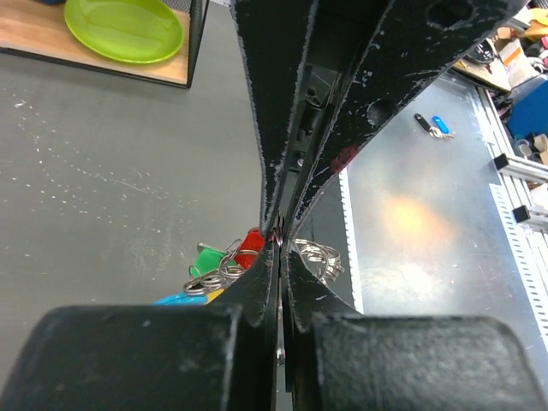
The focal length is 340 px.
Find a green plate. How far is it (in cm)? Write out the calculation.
Location: (124, 30)
Endpoints: (71, 31), (182, 31)
Span in the image = 182 - 71 = 111 px
True span ≈ 14.5 cm
Depth = focal length × true span / span in the image = 340 × 14.5 / 111 = 44.4 cm
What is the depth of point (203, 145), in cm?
45.6
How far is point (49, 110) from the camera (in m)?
0.395
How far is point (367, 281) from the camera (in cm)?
45.6
